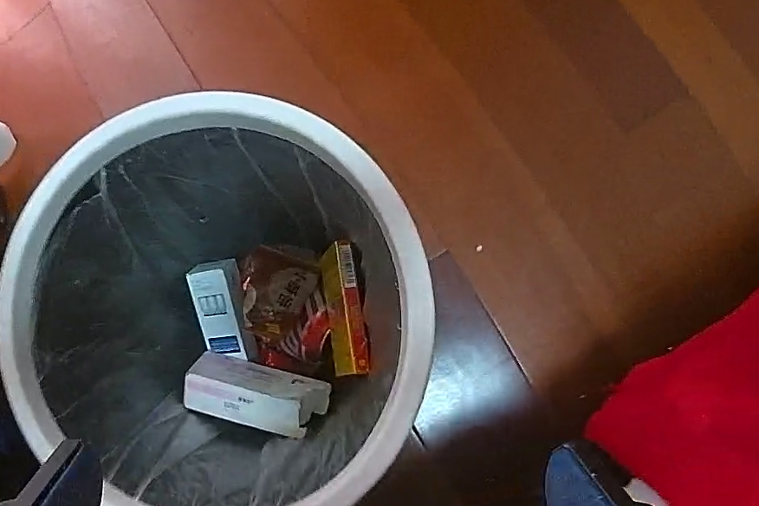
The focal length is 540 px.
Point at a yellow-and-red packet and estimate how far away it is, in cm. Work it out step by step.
Position in the image: (338, 264)
Edge pixels: (334, 242), (354, 374)
Size in pixels = sqrt((354 - 334)^2 + (374 - 242)^2) = 134 px
Real size: about 10.1 cm
Distance from the camera = focal length * real size / size in pixels = 540 * 10.1 / 134 = 40.7 cm
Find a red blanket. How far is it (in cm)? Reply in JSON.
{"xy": [738, 424], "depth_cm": 23.4}
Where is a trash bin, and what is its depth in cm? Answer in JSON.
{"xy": [179, 182], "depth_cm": 34.5}
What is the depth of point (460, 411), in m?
0.513
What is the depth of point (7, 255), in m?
0.286
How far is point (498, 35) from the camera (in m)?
0.533
